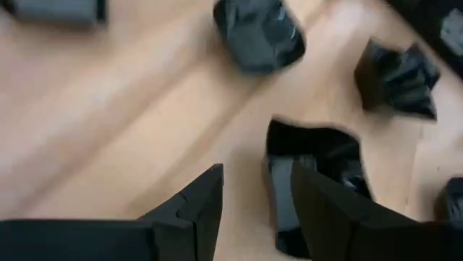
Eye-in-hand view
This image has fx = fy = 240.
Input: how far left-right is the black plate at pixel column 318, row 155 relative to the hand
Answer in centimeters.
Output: The lateral offset of the black plate at pixel column 318, row 155 from the gripper fingertips is 4.9 centimetres to the right.
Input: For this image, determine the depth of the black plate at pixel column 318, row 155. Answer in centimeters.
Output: The distance between the camera and the black plate at pixel column 318, row 155 comes out to 16.3 centimetres.
